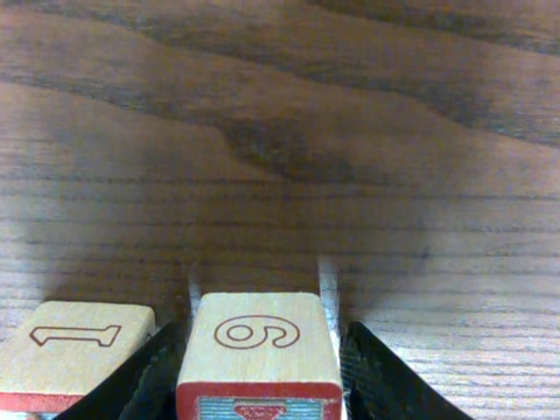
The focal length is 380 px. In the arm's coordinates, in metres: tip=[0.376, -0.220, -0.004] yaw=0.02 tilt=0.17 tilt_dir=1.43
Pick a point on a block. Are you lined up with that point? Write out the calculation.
Block: at (259, 372)
Going straight down, the gripper lands at: (256, 334)
Offset right in the picture ≈ 0.000 m
Offset up in the picture ≈ 0.011 m, after correcting for the viewing angle (in raw pixels, the point is below the landing spot)
Picture right, in the arm's axes = (cos(yaw), sin(yaw)) = (cos(0.02), sin(0.02)) = (1.000, 0.020)
Picture up, in the arm's axes = (-sin(yaw), cos(yaw)) = (-0.020, 1.000)
Move = offset right × picture right + offset up × picture up = 0.000 × (1.000, 0.020) + 0.011 × (-0.020, 1.000) = (0.000, 0.011) m
Goal = tip + move = (0.376, -0.220) + (0.000, 0.011) = (0.376, -0.209) m
Length of the move = √(0.000² + 0.011²) = 0.011 m
Lined up (within 0.02 m)? 0.011 < 0.02, so yes
